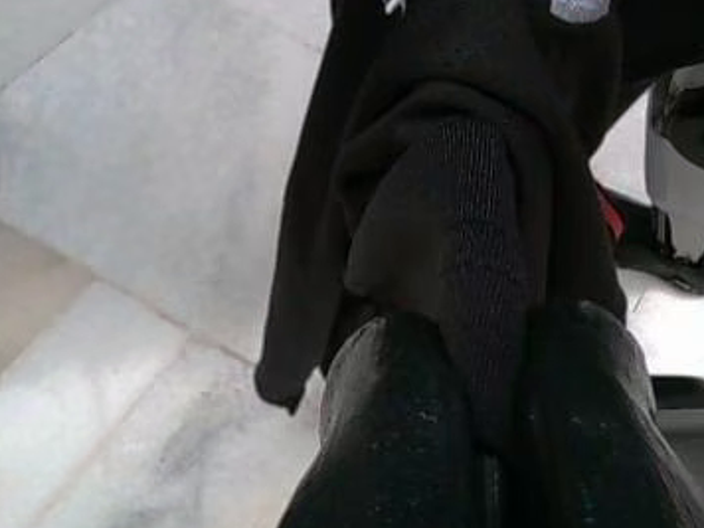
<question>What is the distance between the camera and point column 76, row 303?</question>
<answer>approximately 750 mm</answer>
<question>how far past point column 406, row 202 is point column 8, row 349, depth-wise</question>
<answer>approximately 639 mm</answer>
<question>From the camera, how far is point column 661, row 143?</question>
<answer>approximately 478 mm</answer>
